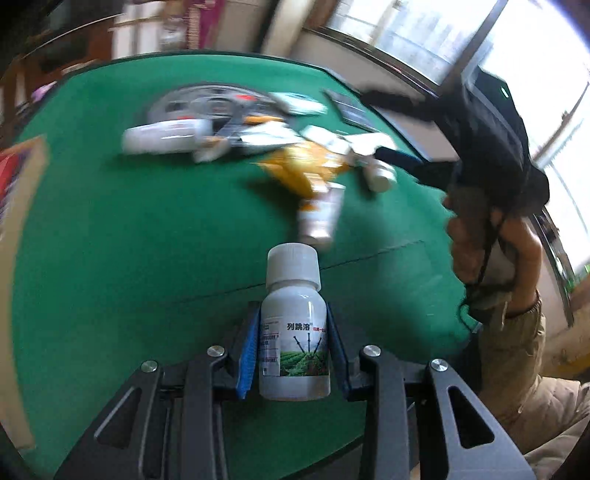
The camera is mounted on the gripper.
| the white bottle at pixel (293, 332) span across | 3.1 centimetres |
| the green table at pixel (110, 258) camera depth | 12.6 centimetres |
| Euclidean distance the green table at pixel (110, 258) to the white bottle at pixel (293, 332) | 14.2 centimetres |
